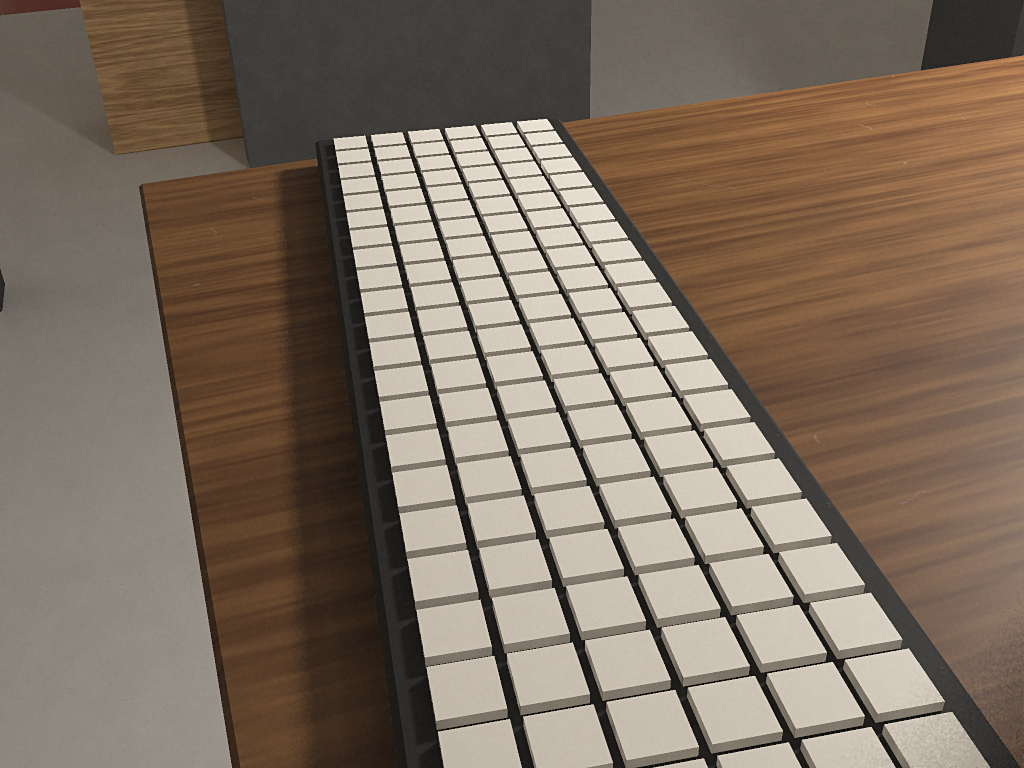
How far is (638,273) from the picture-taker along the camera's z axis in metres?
0.42

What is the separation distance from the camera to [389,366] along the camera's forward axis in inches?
14.42

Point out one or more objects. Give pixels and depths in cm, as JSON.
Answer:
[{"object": "keyboard", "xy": [594, 493], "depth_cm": 31.0}]

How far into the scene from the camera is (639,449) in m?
0.32

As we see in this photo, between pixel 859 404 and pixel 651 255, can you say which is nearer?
pixel 859 404

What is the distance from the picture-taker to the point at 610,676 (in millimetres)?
249

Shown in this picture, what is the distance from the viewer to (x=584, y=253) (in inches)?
17.05

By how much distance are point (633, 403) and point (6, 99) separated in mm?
3318

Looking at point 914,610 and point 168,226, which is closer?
point 914,610

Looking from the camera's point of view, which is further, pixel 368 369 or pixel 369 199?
pixel 369 199

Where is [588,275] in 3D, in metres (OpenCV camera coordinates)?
(0.029, -0.042, 0.417)

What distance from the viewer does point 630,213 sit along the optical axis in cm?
50.6

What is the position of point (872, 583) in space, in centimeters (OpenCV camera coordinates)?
(9.2, 5.1, 27.6)

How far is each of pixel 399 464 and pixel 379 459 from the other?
0.01m

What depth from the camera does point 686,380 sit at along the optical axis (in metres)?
0.35

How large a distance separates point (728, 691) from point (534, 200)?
0.28m

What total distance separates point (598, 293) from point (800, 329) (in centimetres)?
7.9

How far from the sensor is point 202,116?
9.136ft
